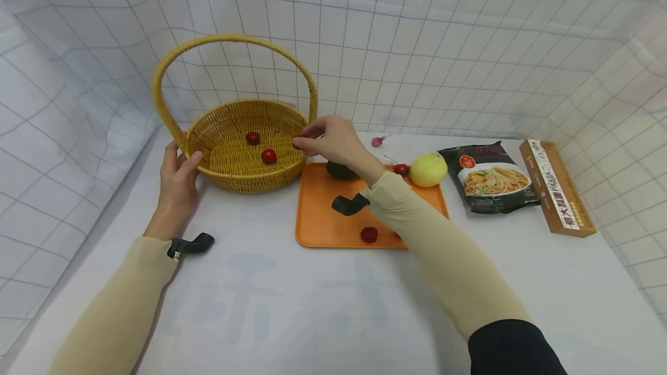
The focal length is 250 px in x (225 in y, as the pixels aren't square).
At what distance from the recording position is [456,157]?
0.565 metres

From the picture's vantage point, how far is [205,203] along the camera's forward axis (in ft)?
1.628

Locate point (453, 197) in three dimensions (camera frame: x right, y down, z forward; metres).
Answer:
(0.241, 0.024, 0.547)

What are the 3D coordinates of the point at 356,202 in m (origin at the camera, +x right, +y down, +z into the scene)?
(0.020, 0.025, 0.389)

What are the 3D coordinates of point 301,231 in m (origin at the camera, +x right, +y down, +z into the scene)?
(-0.080, 0.090, 0.468)

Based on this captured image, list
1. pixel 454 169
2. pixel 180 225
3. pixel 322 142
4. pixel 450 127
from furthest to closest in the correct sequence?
1. pixel 450 127
2. pixel 454 169
3. pixel 180 225
4. pixel 322 142

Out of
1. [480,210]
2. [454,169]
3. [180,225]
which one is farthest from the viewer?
[454,169]

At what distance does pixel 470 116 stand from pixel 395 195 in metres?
0.435

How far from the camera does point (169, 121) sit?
1.360 feet

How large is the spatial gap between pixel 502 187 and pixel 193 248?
605mm

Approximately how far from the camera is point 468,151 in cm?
56.9

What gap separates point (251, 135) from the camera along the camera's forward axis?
0.577 metres

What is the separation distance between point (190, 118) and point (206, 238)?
362mm

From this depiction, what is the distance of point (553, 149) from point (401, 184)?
515mm

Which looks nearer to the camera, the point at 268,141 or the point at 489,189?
the point at 489,189

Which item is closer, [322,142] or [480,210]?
[322,142]

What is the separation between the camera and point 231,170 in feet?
1.762

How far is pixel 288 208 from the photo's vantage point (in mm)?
504

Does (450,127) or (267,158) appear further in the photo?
(450,127)

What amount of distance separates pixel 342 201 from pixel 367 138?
1.054 feet

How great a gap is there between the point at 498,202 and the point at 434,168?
0.506 ft

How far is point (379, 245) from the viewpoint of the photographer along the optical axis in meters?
0.459

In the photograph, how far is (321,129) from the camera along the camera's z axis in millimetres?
447
